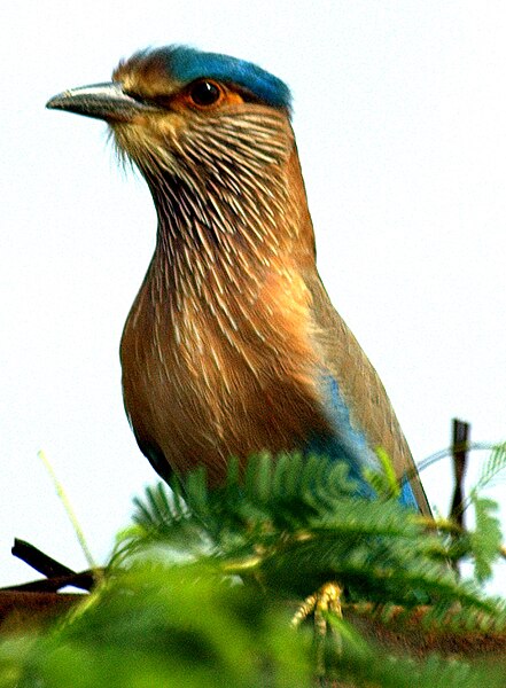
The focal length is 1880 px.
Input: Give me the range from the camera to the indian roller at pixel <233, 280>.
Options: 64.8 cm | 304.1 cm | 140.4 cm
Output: 64.8 cm
